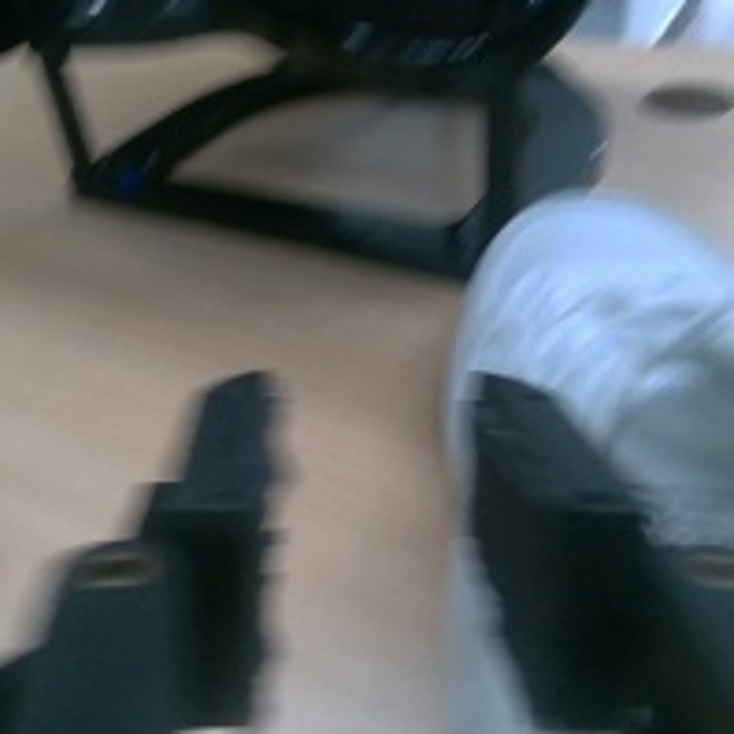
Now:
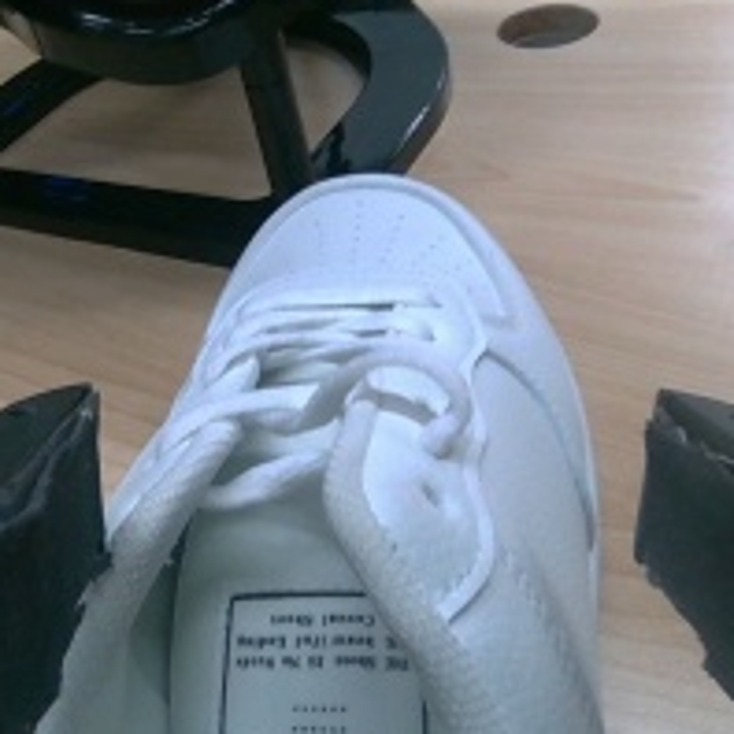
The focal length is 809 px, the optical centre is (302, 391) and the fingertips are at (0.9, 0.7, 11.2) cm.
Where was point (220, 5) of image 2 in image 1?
[481, 38]
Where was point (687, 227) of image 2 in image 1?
out of view
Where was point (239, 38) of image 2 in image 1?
[485, 70]
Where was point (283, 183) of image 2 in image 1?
[498, 200]
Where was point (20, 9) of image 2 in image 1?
[290, 21]
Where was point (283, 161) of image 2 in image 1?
[504, 180]
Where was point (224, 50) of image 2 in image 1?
[472, 77]
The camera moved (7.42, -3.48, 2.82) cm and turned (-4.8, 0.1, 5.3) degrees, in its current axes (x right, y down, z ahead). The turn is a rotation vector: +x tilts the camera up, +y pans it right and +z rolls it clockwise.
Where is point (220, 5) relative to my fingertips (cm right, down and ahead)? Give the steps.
Same point in image 1: (481, 38)
Lens distortion: small
Corrected for the turn = (481, 38) rotated by (4.8, -0.1, -5.3) degrees = (449, -62)
Disparity in x = 449 - 220 = 229 px
Pixels from centre = 449 - 302 = 147 px
Depth = (focal length · move right - pixels from centre · move ahead) / disparity = (809 · 7.42 - 147 · 2.82) / 229 = (6002.78 - 414.54) / 229 = 5588.24 / 229 = 24.4 cm
Right of the camera = (x - centre x) · depth / focal length = (220 - 302) · 24.4 / 809 = -2.5 cm
Down from the camera = (y - centre y) · depth / focal length = (5 - 391) · 24.4 / 809 = -11.6 cm
From the fingertips = (right, down, depth) - fingertips = (-2.5, -11.6, 24.4) - (0.9, 0.7, 11.2) = (-3.4, -12.3, 13.2) cm
Between the fingers? no
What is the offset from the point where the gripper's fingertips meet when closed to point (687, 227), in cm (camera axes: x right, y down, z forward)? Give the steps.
Same point in image 1: out of view, so can't triangulate
Estimated depth ≈ 28.3 cm
Right of the camera = (x - centre x) · depth / focal length = (687 - 302) · 28.3 / 809 = 13.5 cm
Down from the camera = (y - centre y) · depth / focal length = (227 - 391) · 28.3 / 809 = -5.7 cm
From the fingertips = (right, down, depth) - fingertips = (13.5, -5.7, 28.3) - (0.9, 0.7, 11.2) = (12.6, -6.4, 17.1) cm
Between the fingers? no
